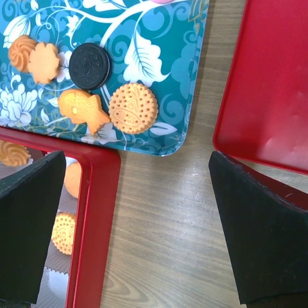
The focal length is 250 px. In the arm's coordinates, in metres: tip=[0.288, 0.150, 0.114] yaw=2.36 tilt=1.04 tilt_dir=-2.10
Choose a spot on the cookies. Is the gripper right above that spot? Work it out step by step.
Cookies: pixel (133, 108)
Where the gripper would land: (176, 182)
Gap right in the picture: about -0.032 m
Gap up in the picture: about 0.069 m
Picture right, in the arm's axes = (cos(yaw), sin(yaw)) = (cos(2.36), sin(2.36)) = (-0.710, 0.704)
Picture up, in the arm's axes = (-sin(yaw), cos(yaw)) = (-0.704, -0.710)
Move = gap right * picture right + gap up * picture up = -0.032 * (-0.710, 0.704) + 0.069 * (-0.704, -0.710) = (-0.026, -0.072) m
New position = tip + move = (0.288, 0.150) + (-0.026, -0.072) = (0.262, 0.078) m
Distance to move = sqrt((-0.026)^2 + (-0.072)^2) = 0.077 m
Lined up (within 0.02 m)? 0.077 >= 0.02, so no
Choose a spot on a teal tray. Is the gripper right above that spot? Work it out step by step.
Teal tray: pixel (174, 70)
Where the gripper would land: (176, 182)
Gap right in the picture: about 0.007 m
Gap up in the picture: about 0.101 m
Picture right, in the arm's axes = (cos(yaw), sin(yaw)) = (cos(2.36), sin(2.36)) = (-0.710, 0.704)
Picture up, in the arm's axes = (-sin(yaw), cos(yaw)) = (-0.704, -0.710)
Move = gap right * picture right + gap up * picture up = 0.007 * (-0.710, 0.704) + 0.101 * (-0.704, -0.710) = (-0.076, -0.067) m
New position = tip + move = (0.288, 0.150) + (-0.076, -0.067) = (0.212, 0.083) m
Distance to move = sqrt((-0.076)^2 + (-0.067)^2) = 0.101 m
Lined up (within 0.02 m)? 0.101 >= 0.02, so no
